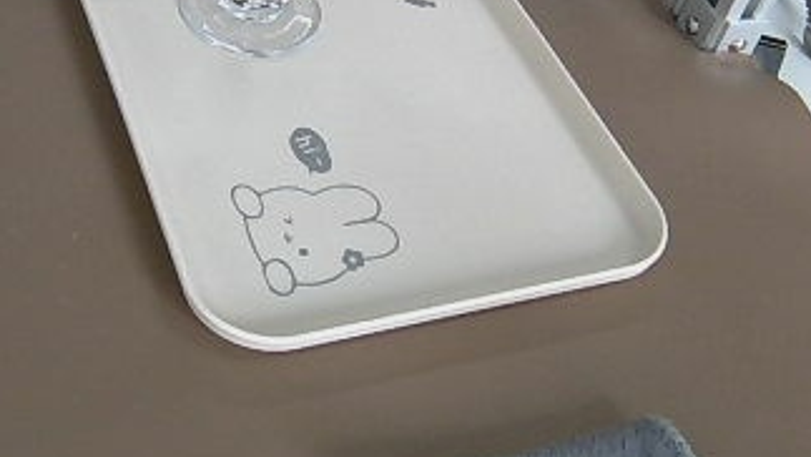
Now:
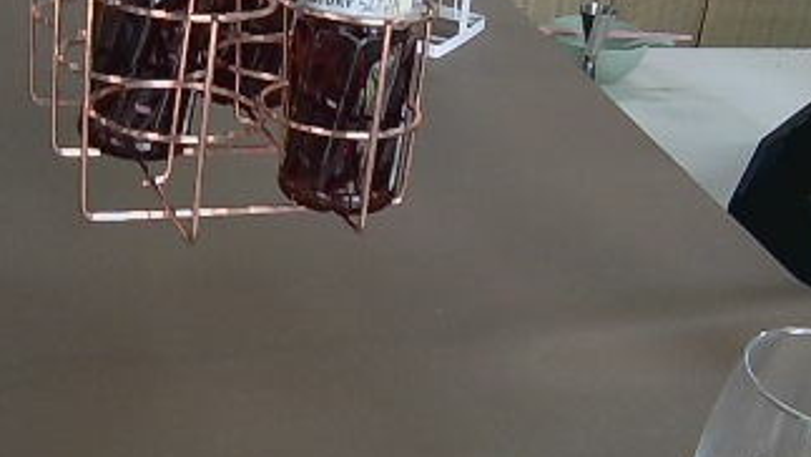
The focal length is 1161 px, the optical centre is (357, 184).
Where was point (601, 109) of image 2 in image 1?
out of view
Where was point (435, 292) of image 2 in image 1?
out of view
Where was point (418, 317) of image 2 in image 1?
out of view
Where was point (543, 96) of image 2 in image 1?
out of view
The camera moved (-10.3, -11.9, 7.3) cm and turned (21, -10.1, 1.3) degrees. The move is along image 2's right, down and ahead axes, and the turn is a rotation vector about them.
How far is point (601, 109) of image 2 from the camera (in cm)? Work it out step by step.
Match in image 1: out of view, so can't triangulate
Depth: about 115.9 cm
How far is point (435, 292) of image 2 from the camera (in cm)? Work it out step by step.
Match in image 1: out of view, so can't triangulate
Depth: about 82.0 cm
